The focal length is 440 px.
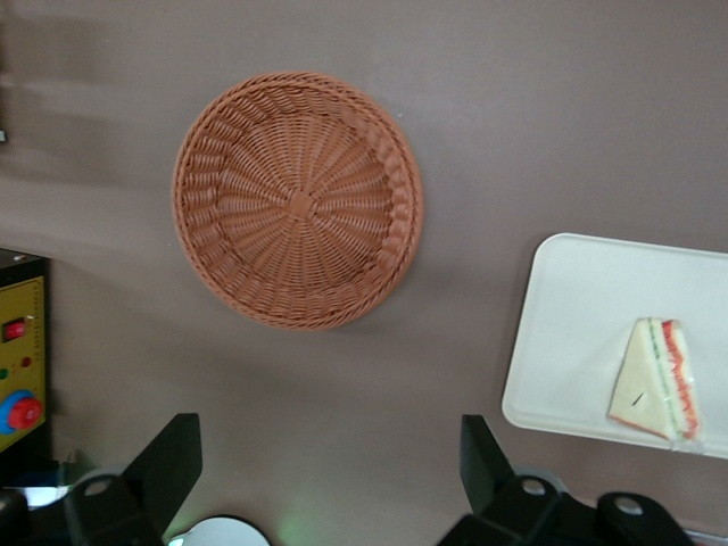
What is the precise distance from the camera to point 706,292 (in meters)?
0.533

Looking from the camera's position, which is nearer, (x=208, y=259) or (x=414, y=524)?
(x=208, y=259)

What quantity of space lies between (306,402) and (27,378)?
14.95 inches

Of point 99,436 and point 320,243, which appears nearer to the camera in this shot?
point 320,243

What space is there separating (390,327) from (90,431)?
493mm

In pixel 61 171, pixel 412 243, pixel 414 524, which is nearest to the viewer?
pixel 412 243

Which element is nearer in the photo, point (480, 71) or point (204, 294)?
point (480, 71)

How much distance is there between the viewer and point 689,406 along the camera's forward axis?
0.490 metres

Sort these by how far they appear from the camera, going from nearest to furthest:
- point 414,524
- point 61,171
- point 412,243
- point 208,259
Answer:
1. point 412,243
2. point 208,259
3. point 61,171
4. point 414,524

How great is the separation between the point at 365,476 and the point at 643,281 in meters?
0.457

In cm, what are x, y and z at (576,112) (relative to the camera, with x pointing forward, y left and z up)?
(50.0, -23.8, 19.0)

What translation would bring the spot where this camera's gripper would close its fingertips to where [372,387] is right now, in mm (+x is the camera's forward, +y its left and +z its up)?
(445, -20, -97)

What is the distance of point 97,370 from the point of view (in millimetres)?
643

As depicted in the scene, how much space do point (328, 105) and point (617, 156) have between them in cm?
33.7

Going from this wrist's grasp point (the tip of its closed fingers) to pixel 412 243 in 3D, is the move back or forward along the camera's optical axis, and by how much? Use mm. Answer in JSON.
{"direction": "forward", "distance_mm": 331}

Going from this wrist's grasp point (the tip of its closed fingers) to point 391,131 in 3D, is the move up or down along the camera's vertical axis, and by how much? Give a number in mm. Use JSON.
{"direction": "up", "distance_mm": 209}

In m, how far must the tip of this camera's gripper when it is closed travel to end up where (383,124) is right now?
0.373

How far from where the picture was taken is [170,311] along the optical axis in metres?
0.609

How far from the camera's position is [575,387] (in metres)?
0.579

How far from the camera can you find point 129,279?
1.979ft

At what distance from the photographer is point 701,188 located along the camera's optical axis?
0.507 metres

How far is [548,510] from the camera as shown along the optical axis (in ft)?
0.314

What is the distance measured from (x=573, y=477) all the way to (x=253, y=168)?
23.52 inches

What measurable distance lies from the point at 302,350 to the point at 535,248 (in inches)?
13.05

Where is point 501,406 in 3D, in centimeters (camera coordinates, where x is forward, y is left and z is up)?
(59.8, -18.2, -17.3)

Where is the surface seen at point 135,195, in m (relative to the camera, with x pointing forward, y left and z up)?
(0.572, 0.302, 0.109)

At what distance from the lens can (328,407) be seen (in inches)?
24.50
